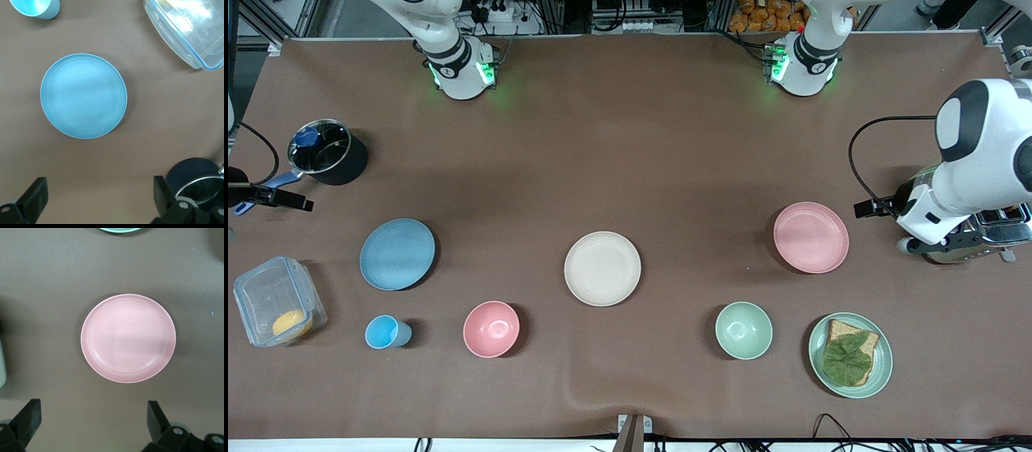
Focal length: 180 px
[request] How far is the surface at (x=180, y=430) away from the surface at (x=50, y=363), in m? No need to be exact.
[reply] Around 0.38 metres
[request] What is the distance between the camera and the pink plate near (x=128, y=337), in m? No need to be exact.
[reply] Around 0.40 metres
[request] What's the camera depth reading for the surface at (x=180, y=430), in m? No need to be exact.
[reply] Around 0.10 metres
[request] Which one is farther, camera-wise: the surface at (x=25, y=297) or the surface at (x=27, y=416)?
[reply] The surface at (x=25, y=297)
